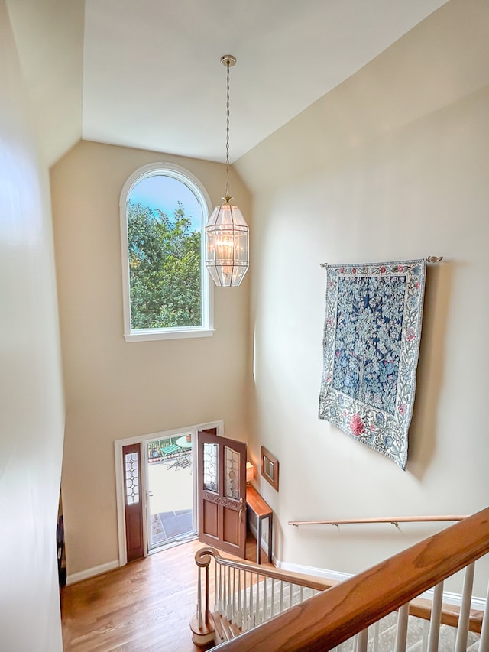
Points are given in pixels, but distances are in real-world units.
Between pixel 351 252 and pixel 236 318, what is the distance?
2369mm

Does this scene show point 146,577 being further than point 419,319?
Yes

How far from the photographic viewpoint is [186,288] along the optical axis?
187 inches

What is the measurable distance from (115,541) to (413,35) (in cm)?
601

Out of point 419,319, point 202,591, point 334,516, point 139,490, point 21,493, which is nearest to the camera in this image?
point 21,493

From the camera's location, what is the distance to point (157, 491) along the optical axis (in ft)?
19.7

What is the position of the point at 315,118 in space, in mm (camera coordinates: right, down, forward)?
(638, -1876, 3064)

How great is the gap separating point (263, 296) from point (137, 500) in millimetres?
3386

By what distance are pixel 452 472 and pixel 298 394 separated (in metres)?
1.86

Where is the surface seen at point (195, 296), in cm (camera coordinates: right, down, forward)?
(-70, -41, 484)

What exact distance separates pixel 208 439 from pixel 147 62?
14.5ft

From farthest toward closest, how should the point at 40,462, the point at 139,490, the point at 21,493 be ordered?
the point at 139,490, the point at 40,462, the point at 21,493

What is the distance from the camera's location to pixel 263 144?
3.91m

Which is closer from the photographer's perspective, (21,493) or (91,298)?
(21,493)

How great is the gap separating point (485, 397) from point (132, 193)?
424 cm

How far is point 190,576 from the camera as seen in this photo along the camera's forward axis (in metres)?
4.50

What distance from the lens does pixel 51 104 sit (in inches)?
99.4

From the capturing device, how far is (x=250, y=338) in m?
5.16

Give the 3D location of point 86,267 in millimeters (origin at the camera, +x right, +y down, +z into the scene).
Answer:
(-1894, -706, 4074)

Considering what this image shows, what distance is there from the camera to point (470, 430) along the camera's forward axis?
2176mm

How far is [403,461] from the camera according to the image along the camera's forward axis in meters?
2.56

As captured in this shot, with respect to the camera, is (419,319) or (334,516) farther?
(334,516)

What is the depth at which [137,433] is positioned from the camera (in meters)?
4.60
